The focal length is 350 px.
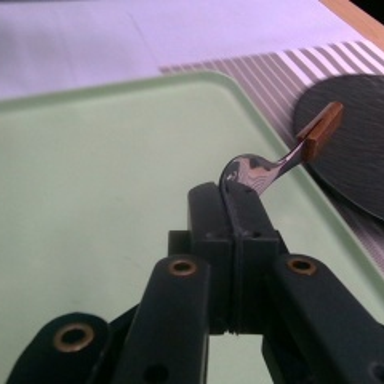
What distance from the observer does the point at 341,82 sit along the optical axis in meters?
0.371

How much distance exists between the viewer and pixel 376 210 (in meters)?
0.263

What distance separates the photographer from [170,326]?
0.185 feet

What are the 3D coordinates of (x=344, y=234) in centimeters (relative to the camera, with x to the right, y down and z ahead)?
(11.2, 3.1, 25.5)

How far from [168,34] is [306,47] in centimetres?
17.4

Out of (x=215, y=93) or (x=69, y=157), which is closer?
(x=69, y=157)

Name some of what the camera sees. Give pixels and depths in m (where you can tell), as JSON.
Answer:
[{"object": "tray", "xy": [48, 208], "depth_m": 0.257}, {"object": "shiny spoon", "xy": [266, 170]}]

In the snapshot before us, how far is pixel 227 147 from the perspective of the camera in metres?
0.312

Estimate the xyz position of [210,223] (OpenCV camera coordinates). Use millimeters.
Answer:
(5, 8, 91)

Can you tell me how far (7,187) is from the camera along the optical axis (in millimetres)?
265

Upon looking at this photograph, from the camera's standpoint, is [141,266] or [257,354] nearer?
[257,354]

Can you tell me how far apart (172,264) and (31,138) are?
27.0cm

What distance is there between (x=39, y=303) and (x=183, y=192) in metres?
0.128

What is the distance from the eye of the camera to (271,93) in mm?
374

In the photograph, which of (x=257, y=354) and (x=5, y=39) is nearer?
(x=257, y=354)

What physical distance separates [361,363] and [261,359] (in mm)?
175

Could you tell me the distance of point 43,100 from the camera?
0.323m

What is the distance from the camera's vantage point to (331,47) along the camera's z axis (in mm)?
445
